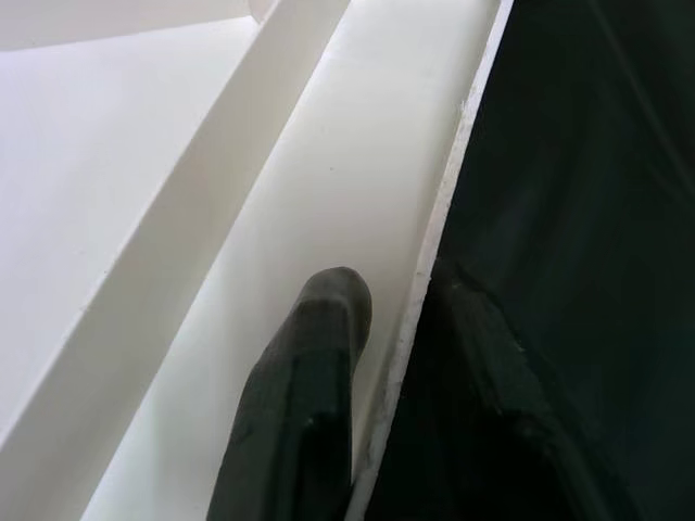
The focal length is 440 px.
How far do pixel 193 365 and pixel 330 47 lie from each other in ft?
0.433

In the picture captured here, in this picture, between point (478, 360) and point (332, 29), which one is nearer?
point (478, 360)

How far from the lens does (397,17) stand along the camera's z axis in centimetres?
18.0

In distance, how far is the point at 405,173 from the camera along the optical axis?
0.145 m

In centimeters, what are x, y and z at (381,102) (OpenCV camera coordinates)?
(1.0, -5.7, 16.0)

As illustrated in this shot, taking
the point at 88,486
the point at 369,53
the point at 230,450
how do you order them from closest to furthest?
the point at 230,450 → the point at 88,486 → the point at 369,53

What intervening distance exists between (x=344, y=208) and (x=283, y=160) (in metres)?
0.029

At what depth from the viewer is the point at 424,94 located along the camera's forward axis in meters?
0.157

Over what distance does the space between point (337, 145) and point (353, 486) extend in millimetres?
112

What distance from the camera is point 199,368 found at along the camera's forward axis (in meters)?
0.123

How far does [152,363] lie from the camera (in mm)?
119

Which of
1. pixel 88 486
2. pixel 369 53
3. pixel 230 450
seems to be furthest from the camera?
pixel 369 53

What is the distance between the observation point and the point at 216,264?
13.4 cm

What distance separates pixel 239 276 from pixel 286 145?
51 millimetres

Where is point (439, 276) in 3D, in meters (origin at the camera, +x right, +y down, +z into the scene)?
(0.015, 0.003, 0.078)

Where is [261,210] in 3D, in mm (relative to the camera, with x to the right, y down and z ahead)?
(-30, -16, 143)

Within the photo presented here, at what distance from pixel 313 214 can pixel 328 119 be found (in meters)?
0.039

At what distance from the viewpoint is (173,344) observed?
0.412 ft

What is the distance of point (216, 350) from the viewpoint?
12.4 centimetres

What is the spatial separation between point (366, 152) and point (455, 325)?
0.313 ft

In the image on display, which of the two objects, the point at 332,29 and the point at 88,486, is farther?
the point at 332,29

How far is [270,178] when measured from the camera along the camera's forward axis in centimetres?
14.9

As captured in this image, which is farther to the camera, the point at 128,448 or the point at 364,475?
the point at 128,448
